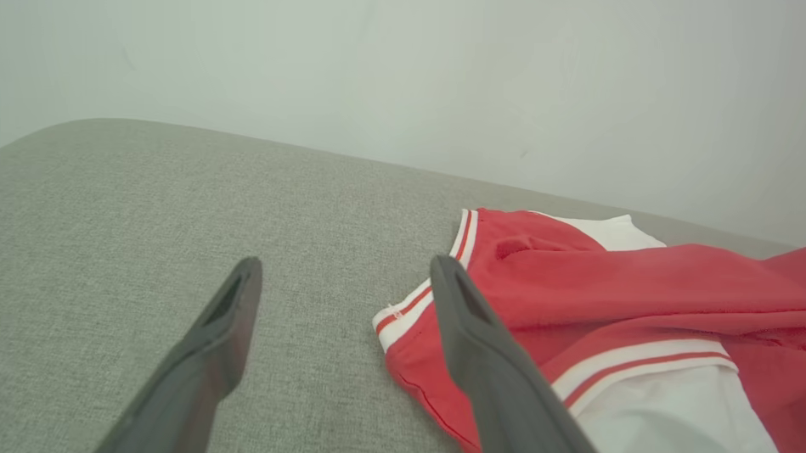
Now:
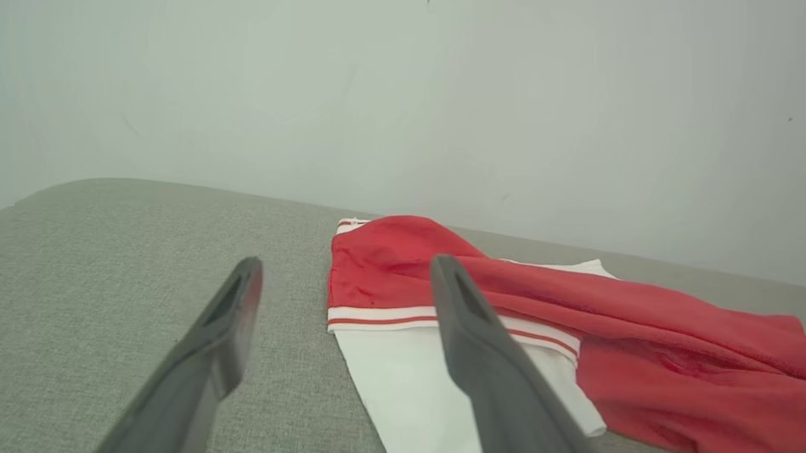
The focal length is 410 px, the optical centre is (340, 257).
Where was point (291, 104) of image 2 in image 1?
[306, 43]
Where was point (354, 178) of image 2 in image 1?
[370, 127]
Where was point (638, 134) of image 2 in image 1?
[673, 87]
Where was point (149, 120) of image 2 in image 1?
[154, 58]
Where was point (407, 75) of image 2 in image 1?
[432, 13]
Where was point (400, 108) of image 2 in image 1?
[422, 50]
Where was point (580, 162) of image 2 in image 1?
[610, 116]
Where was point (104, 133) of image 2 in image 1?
[105, 72]
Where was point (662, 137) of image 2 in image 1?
[699, 91]
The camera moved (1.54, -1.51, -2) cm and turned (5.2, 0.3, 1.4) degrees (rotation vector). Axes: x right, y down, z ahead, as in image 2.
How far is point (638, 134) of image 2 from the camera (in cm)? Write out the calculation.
Match in image 1: (673, 87)
Lens distortion: too large to triangulate
Depth: about 59.0 cm
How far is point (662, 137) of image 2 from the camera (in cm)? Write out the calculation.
Match in image 1: (699, 91)
Lens distortion: too large to triangulate
Depth: about 59.0 cm
